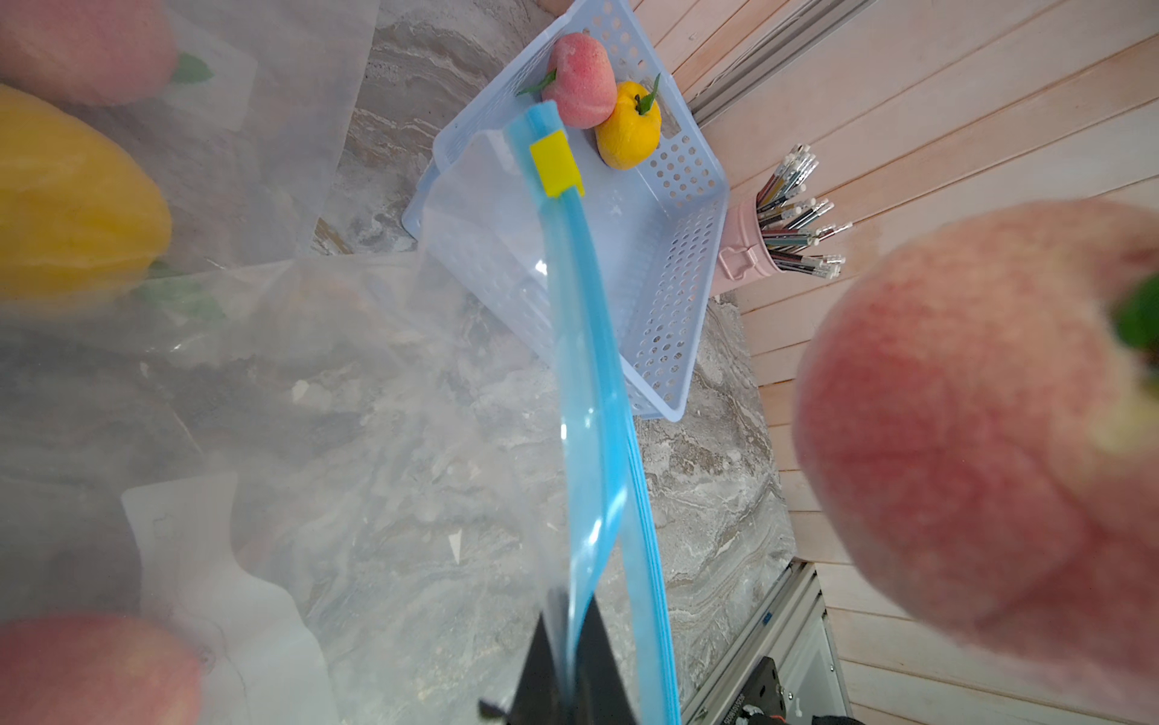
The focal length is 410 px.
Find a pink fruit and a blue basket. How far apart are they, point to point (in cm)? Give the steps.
Pink fruit: at (581, 89), depth: about 36.4 cm
Blue basket: at (658, 207), depth: about 51.9 cm
Difference across the image: about 11.1 cm
Depth difference = 51.9 - 36.4 = 15.5 cm
Distance = sqrt(difference across the image^2 + depth difference^2) = sqrt(11.1^2 + 15.5^2) = 19.1 cm
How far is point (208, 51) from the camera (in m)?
0.228
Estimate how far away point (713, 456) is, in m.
0.503
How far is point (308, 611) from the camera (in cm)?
21.0
